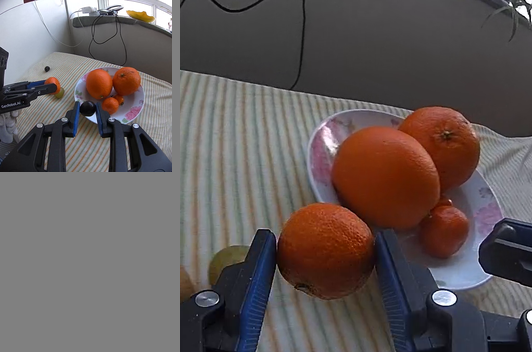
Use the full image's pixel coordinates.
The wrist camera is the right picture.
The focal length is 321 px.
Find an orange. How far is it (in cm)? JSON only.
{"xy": [325, 257], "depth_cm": 10.4}
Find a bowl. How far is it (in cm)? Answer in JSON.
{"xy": [463, 273], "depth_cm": 19.4}
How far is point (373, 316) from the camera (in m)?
0.174
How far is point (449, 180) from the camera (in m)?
0.235
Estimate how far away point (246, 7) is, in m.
0.440
